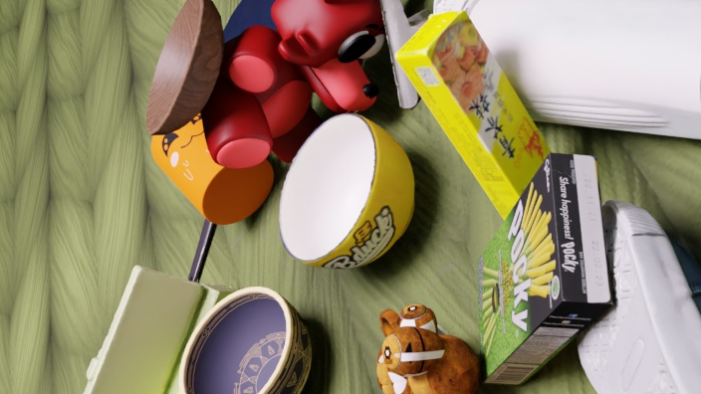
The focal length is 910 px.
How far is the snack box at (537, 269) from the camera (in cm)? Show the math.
Edges: (547, 154), (547, 361)
Actual size ≈ 11.6 cm
Apparent size = 361 - 154 = 207 px
Depth = focal length · actual size / apparent size = 910 · 11.6 / 207 = 51.0 cm
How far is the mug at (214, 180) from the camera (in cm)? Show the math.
Edges: (178, 129), (255, 213)
Actual size ≈ 10.8 cm
Apparent size = √((255 - 178)² + (213 - 129)²) = 114 px
Depth = focal length · actual size / apparent size = 910 · 10.8 / 114 = 86.2 cm
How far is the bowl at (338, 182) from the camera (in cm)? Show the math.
Edges: (346, 114), (346, 268)
Actual size ≈ 11.7 cm
Apparent size = 268 - 114 = 154 px
Depth = focal length · actual size / apparent size = 910 · 11.7 / 154 = 69.1 cm
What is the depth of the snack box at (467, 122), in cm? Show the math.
Edges: (421, 25), (529, 181)
Actual size ≈ 11.3 cm
Apparent size = √((529 - 421)² + (181 - 25)²) = 190 px
Depth = focal length · actual size / apparent size = 910 · 11.3 / 190 = 54.1 cm
